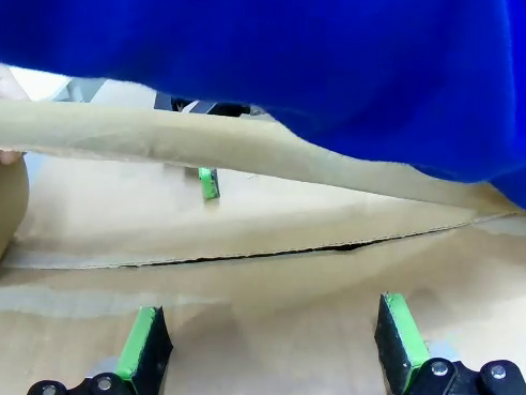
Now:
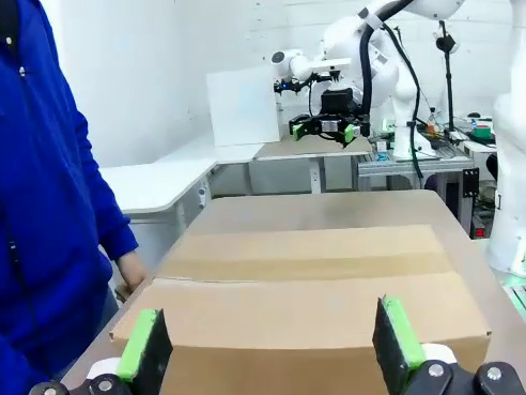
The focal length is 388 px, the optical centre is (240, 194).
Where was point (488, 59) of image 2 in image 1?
out of view
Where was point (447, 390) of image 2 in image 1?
on the gripper
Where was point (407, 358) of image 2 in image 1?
on the gripper
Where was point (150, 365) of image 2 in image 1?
on the gripper
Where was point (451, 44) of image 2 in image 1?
out of view
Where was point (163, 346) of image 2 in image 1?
on the gripper
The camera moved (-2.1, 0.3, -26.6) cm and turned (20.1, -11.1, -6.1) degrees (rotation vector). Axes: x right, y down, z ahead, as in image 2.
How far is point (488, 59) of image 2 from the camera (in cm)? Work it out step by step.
In image 1: out of view, so can't triangulate
Depth by eye ≈ 267.6 cm
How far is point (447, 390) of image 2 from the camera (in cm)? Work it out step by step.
In image 1: it moves with the camera, so can't triangulate
Depth by eye ≈ 8.0 cm
